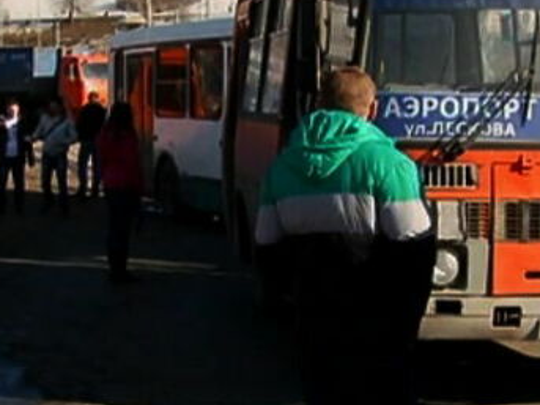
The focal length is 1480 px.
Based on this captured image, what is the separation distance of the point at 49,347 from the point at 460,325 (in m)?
3.87

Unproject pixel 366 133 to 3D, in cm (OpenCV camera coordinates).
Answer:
(34, -24, 527)

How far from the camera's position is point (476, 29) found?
8.78 metres

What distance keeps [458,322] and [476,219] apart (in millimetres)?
606

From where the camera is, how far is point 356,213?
5.13 metres

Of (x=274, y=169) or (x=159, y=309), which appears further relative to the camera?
(x=159, y=309)

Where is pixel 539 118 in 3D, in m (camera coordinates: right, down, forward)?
(1.56, -0.48, 8.81)

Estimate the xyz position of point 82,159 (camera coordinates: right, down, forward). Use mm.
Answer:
(-3028, -692, 23775)

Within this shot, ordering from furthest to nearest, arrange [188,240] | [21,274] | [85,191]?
[85,191]
[188,240]
[21,274]

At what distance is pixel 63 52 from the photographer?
169ft

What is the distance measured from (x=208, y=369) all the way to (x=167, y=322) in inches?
81.4

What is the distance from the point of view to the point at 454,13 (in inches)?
345

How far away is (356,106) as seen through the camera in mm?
5340

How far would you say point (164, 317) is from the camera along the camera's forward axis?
42.0ft

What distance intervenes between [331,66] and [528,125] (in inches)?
46.9

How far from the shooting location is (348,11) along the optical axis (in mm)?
8763

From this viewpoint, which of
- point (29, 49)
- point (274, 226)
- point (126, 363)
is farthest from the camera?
point (29, 49)

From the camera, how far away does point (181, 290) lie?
14408 millimetres

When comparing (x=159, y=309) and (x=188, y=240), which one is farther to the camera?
(x=188, y=240)

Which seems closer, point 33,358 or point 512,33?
point 512,33

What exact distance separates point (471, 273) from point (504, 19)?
58.8 inches

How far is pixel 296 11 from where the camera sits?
1019cm

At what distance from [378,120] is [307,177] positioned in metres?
3.58
